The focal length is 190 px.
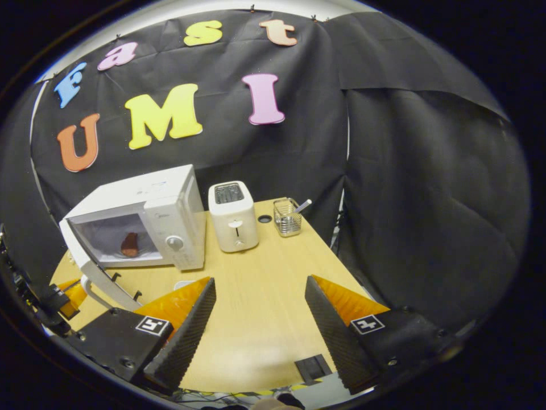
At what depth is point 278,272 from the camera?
0.445 m

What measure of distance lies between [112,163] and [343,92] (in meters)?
1.223

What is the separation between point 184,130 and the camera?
67.7cm

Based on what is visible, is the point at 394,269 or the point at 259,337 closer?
the point at 259,337

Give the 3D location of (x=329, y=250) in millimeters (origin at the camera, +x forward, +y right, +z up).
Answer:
(508, 171, -153)

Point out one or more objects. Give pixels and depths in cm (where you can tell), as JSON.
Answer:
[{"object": "wire utensil holder", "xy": [286, 217]}, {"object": "toaster", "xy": [232, 223], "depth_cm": 47.0}, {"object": "half-open door", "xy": [95, 272]}, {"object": "microwave", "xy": [149, 210], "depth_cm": 31.1}]

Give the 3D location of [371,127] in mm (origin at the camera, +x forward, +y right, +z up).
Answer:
(670, 461, 400)

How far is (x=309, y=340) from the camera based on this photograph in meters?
0.260

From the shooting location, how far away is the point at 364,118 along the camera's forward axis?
689 mm

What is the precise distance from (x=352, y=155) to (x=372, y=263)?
674 millimetres

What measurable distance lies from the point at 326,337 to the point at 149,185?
1.738 feet

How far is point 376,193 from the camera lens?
77.3 cm

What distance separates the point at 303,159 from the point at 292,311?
753 millimetres

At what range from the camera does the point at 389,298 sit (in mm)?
700

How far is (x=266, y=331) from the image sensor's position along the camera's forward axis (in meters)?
0.287

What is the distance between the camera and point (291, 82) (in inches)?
26.67

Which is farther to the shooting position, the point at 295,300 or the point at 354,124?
the point at 354,124

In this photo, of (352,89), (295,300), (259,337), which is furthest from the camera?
(352,89)
